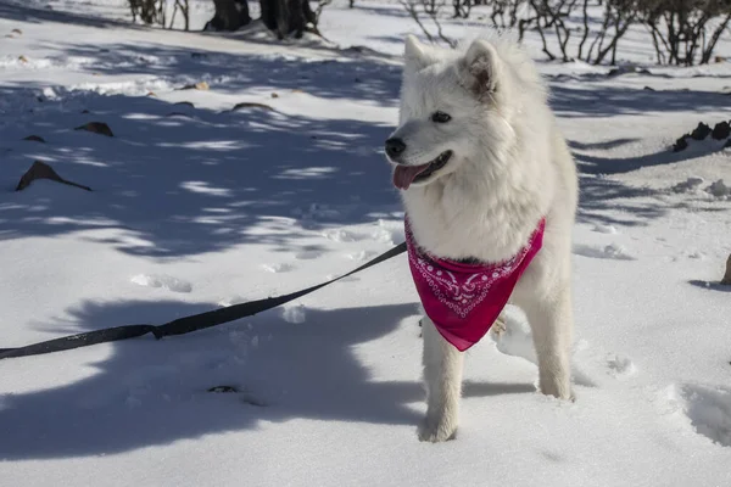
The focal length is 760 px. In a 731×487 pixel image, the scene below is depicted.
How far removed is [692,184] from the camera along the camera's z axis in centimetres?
599

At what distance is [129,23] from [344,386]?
16.8 m

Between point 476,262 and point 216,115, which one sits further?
point 216,115

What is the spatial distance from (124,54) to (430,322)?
1160 cm

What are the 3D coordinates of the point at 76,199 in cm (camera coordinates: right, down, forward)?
(-201, -31, 525)

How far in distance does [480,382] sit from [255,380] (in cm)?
95

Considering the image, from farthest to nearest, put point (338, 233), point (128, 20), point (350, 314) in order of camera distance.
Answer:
point (128, 20)
point (338, 233)
point (350, 314)

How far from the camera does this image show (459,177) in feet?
8.73

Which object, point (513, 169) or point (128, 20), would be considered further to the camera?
point (128, 20)

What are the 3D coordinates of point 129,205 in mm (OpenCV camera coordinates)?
(-1672, -272, 5355)

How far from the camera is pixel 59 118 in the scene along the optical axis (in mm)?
7523

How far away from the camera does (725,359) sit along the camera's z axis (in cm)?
329

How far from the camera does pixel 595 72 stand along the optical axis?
14.1m

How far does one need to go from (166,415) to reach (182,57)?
11.0 m

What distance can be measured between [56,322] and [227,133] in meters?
4.06

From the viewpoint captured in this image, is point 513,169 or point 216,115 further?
point 216,115

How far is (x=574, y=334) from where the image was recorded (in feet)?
11.7

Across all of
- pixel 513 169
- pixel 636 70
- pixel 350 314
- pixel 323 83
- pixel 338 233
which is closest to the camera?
pixel 513 169

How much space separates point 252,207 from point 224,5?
1362 centimetres

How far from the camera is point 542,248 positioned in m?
2.82

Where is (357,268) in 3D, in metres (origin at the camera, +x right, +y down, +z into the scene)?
(-0.04, 0.13, 4.05)

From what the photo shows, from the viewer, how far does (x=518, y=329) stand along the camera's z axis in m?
3.78

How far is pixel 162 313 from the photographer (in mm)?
3781
